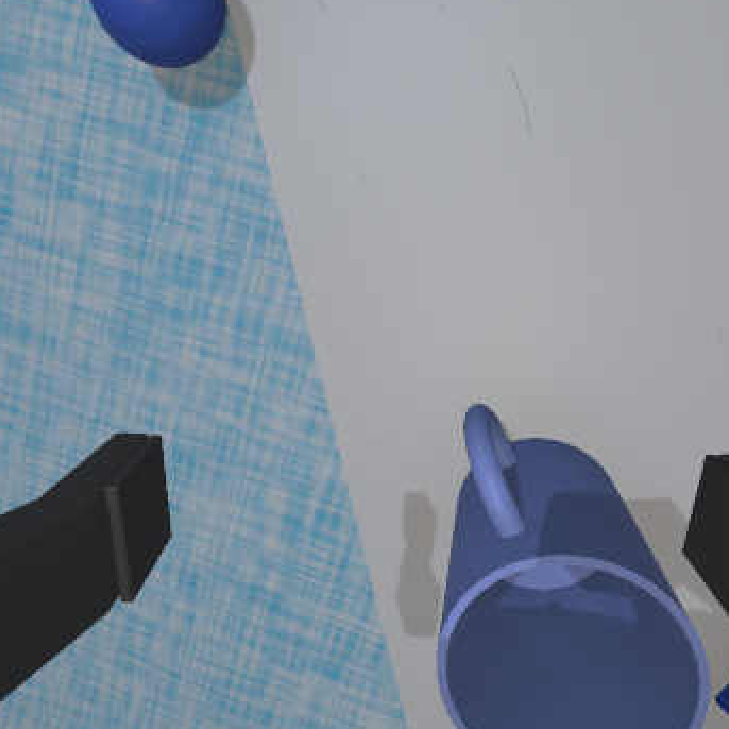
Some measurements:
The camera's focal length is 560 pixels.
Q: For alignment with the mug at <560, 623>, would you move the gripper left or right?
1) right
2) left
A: 1
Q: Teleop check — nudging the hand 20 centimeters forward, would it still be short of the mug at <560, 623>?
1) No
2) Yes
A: 1
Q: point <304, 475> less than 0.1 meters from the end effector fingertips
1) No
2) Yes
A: 1
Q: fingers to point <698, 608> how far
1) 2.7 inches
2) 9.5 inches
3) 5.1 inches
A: 2
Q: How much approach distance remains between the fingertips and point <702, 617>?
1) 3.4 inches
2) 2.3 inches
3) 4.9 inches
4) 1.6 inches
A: 3
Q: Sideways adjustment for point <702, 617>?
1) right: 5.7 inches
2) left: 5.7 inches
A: 1
